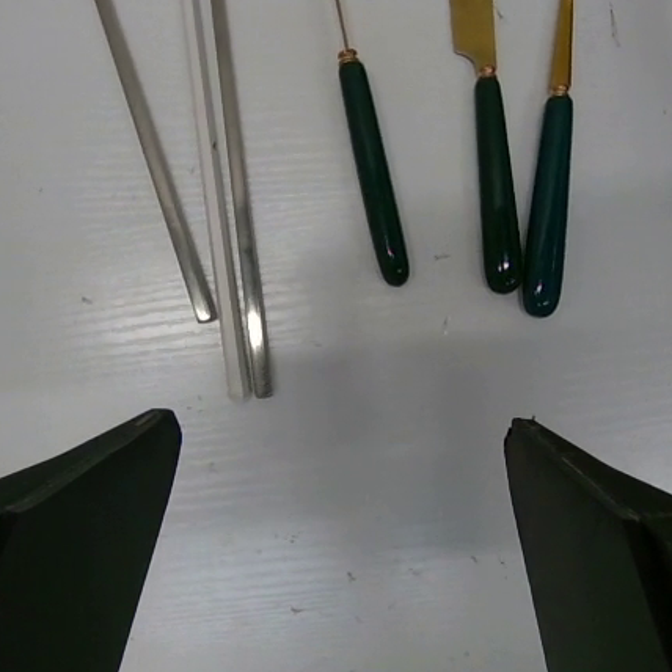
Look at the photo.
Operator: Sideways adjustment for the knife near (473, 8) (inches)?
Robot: It's 1.8 inches right.
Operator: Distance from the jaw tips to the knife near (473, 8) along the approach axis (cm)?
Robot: Approximately 17.1 centimetres.
